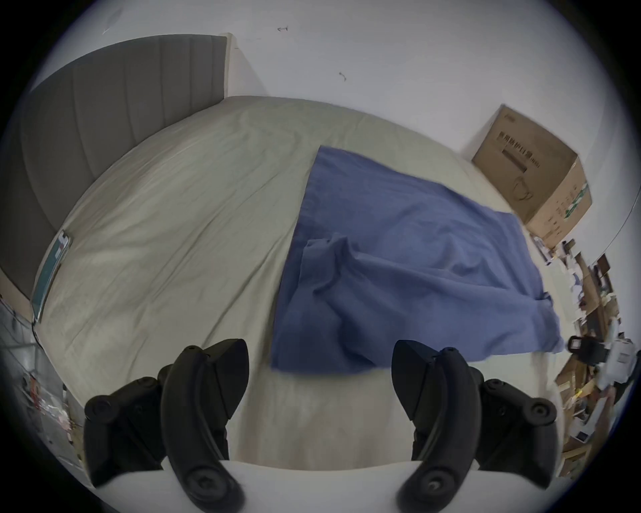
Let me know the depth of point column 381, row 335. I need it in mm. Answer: 150 mm
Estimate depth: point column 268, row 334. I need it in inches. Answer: 5.5 in
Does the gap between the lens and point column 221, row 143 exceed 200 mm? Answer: Yes
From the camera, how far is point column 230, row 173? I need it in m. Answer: 0.253 m
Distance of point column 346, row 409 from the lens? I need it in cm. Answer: 11.5 cm
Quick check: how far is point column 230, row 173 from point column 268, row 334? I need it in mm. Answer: 243 mm
